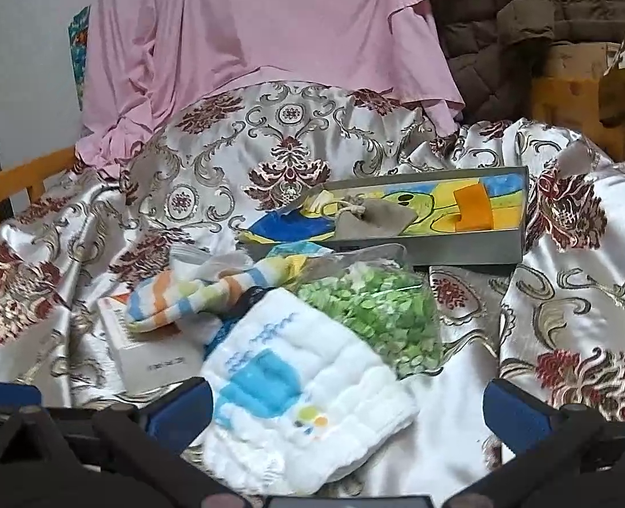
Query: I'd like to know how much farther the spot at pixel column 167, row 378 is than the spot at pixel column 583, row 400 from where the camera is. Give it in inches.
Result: By about 4.8 inches.
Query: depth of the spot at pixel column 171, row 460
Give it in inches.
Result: Approximately 2.6 inches.
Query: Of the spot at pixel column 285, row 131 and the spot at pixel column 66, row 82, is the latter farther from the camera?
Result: Yep.
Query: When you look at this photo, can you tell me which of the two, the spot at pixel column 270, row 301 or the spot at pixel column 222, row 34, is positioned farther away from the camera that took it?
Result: The spot at pixel column 222, row 34 is more distant.
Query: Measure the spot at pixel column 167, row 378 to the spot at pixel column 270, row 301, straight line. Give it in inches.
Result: About 5.1 inches, straight-line.
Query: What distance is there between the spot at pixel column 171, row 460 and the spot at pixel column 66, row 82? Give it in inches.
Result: About 62.7 inches.
